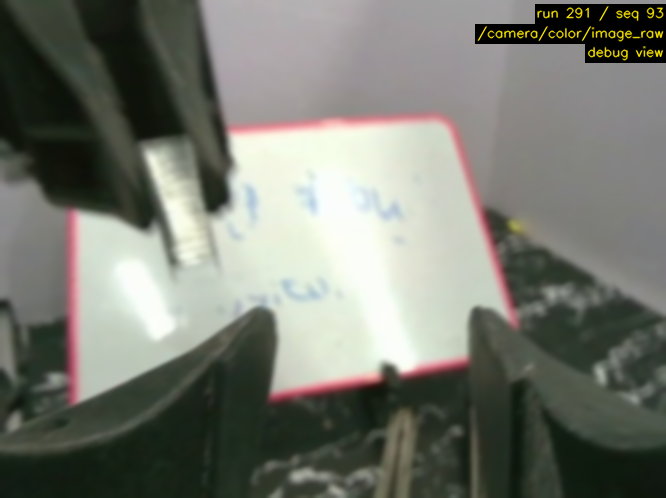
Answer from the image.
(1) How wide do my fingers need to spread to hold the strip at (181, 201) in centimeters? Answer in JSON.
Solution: {"estimate_cm": 1.3}
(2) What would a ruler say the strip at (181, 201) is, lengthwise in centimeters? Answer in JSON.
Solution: {"estimate_cm": 3.7}
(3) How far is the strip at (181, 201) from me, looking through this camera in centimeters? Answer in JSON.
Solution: {"estimate_cm": 15.5}
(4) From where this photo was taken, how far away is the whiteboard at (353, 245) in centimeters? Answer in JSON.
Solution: {"estimate_cm": 60.5}
